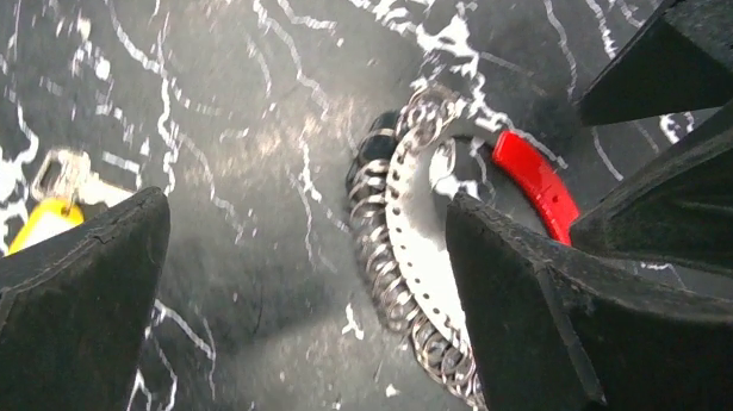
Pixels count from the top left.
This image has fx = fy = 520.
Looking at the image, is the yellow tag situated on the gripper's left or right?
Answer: I'm going with left.
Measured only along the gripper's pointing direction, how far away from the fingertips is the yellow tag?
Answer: 0.032 m along the approach axis.
